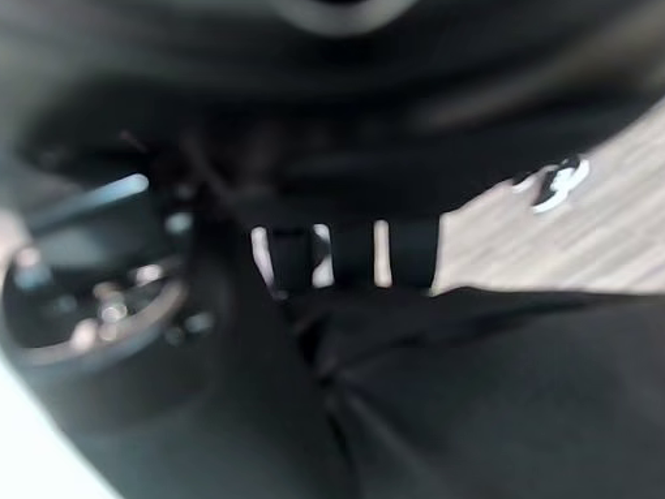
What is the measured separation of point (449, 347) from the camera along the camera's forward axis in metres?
0.100

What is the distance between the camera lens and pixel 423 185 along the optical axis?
0.066m

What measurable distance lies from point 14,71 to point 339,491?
0.085 metres

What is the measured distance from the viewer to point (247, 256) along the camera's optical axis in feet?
0.227

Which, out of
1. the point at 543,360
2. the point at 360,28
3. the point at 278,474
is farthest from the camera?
the point at 543,360

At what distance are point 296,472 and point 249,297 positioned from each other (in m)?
0.034

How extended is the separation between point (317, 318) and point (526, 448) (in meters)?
0.059

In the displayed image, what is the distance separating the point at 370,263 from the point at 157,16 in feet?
0.303

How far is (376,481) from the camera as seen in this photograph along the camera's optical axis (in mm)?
81

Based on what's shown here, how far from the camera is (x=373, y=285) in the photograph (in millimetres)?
123

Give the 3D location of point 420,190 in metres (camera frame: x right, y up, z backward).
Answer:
(0.015, 0.010, -0.067)

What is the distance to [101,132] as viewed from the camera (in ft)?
0.170

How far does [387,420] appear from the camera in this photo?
8.7cm

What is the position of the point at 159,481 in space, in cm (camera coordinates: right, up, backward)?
(-2.8, -3.8, -6.4)

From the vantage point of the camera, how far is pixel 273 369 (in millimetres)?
70

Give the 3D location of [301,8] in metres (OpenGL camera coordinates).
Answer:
(-0.003, 0.025, -0.042)

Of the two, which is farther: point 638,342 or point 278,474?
point 638,342

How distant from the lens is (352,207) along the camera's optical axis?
7.0cm

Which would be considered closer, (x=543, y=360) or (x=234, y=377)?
(x=234, y=377)

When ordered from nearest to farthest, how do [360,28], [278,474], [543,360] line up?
[360,28]
[278,474]
[543,360]

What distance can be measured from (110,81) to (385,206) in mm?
44

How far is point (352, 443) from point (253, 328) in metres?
0.038
